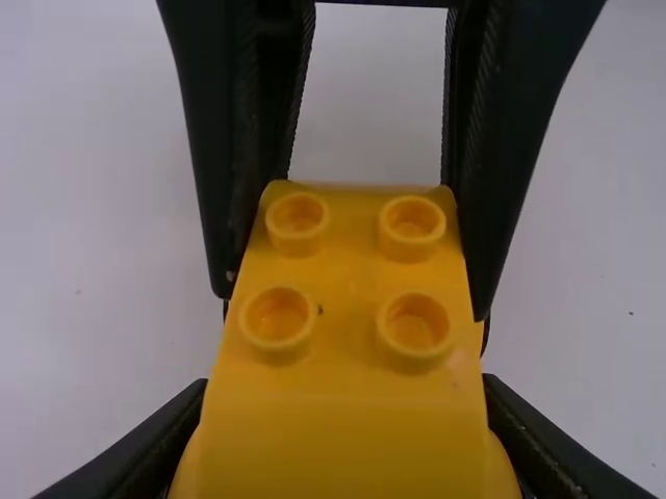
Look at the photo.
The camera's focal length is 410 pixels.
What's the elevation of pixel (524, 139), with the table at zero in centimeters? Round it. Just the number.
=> 7
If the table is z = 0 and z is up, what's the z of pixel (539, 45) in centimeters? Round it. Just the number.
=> 8
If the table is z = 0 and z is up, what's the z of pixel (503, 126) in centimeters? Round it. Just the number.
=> 7
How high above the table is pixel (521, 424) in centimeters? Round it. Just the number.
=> 4
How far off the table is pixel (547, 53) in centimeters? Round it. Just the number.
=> 8
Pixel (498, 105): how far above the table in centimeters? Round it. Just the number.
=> 7
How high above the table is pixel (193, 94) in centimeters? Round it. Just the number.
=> 7
